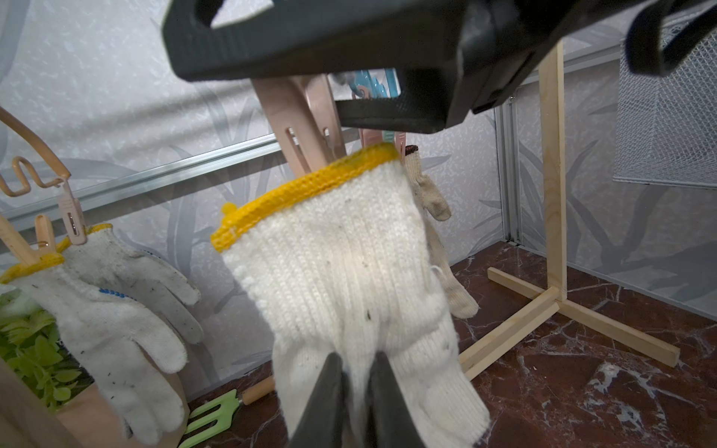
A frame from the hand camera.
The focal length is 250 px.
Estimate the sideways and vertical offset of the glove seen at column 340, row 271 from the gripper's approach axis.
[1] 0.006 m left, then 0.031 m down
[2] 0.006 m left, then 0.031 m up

2

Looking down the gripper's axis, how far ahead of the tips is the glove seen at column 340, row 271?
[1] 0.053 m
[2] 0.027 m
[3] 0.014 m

3

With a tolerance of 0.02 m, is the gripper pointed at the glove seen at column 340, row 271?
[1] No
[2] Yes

1

